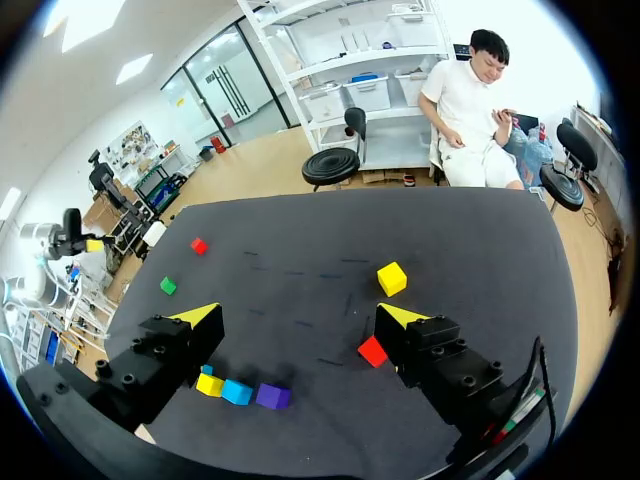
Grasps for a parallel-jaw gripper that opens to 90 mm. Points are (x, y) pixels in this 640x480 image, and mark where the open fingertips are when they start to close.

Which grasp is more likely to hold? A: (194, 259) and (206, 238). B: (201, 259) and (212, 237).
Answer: A

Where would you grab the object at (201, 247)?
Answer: [[191, 258], [212, 238]]

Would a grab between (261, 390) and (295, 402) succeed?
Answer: Yes

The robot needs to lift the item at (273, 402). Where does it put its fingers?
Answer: [[270, 419], [285, 372]]

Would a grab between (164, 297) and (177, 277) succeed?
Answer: Yes

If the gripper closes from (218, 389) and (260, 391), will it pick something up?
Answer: No

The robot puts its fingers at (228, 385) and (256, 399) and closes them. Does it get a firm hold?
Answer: Yes

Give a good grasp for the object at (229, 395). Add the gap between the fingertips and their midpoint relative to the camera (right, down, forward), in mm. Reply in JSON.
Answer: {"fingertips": [[232, 376], [253, 409]], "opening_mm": 63, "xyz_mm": [-91, 229, 227]}

